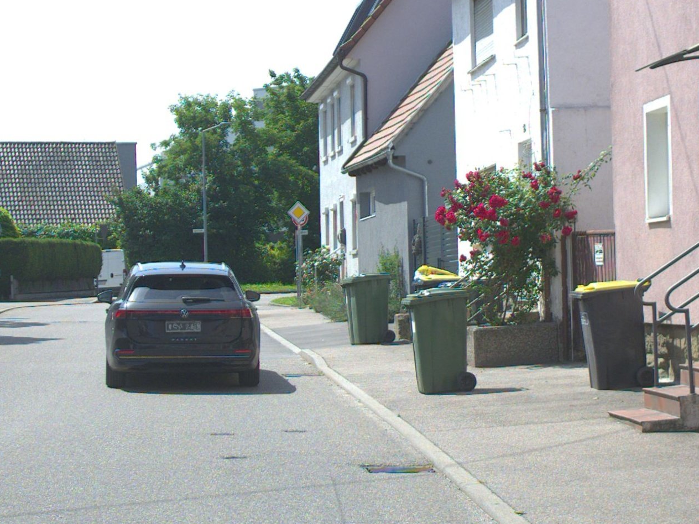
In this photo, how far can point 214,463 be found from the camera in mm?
13907

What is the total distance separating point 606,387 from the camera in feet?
61.9

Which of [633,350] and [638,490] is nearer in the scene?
[638,490]

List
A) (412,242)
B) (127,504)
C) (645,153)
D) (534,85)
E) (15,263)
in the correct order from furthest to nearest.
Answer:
(15,263) → (412,242) → (534,85) → (645,153) → (127,504)

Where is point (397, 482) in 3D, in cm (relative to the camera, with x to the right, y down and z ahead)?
(33, 150, 1295)

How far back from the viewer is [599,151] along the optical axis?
23452 millimetres

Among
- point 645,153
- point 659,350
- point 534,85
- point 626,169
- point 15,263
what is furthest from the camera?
point 15,263

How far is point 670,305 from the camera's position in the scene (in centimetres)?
1899

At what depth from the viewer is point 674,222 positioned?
18.8 metres

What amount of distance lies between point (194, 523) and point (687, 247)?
28.6 ft

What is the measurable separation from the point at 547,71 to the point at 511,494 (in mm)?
13252

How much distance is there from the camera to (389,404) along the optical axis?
19.0 m

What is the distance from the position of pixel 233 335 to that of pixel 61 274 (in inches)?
2025

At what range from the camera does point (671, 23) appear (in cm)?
1868

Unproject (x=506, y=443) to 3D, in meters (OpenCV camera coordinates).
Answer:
(1.22, 1.41, 14.83)

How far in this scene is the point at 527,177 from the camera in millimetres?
25838

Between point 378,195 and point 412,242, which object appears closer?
point 412,242

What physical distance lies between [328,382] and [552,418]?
665 centimetres

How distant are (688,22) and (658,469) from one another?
21.5 feet

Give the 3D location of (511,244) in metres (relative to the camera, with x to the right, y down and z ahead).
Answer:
(1.95, -0.21, 22.98)

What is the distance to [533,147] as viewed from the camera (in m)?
25.5

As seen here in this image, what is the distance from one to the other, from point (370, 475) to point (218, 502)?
1.85 meters

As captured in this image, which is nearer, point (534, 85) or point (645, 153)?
point (645, 153)
